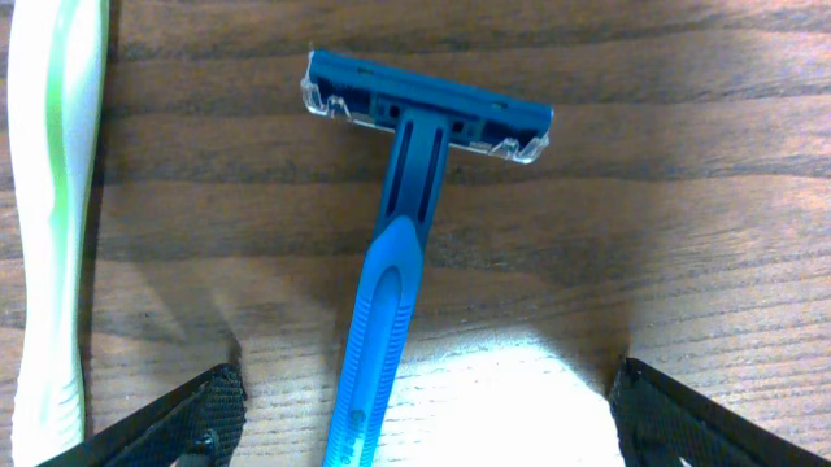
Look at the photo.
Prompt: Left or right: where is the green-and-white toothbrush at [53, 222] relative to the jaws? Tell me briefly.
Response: Should be left.

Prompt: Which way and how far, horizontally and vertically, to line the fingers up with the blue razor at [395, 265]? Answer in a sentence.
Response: Move 0 cm to the left and 4 cm up.

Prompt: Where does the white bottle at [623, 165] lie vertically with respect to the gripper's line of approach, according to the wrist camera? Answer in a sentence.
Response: There isn't a white bottle in this view.

